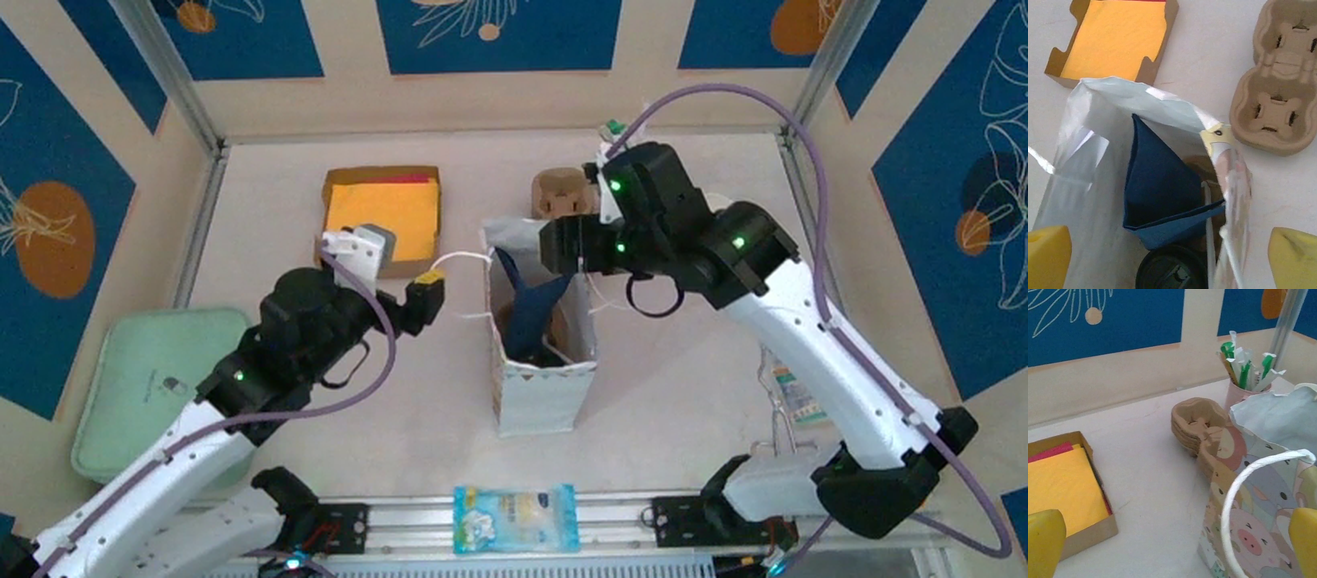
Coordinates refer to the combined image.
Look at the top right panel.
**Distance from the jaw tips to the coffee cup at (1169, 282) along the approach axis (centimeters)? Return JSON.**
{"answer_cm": 11.8}

